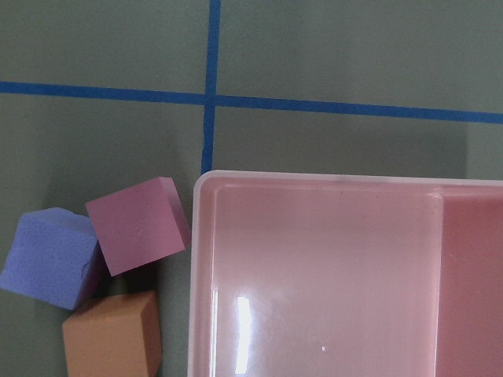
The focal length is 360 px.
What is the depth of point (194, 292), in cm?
23.8
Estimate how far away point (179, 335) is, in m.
0.343
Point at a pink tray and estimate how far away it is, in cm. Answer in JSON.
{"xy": [327, 275], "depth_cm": 34.9}
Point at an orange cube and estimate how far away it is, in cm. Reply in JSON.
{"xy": [112, 334], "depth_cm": 28.0}
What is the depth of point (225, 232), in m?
0.341
